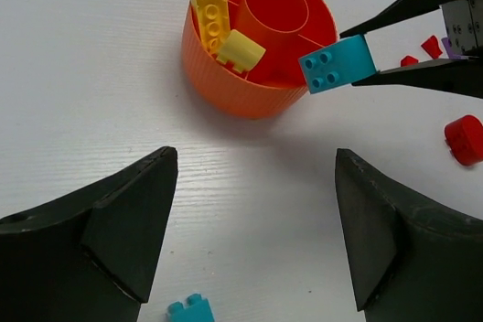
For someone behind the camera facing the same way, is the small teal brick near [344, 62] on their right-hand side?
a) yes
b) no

a

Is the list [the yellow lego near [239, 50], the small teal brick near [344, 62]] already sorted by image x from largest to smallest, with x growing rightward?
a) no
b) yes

a

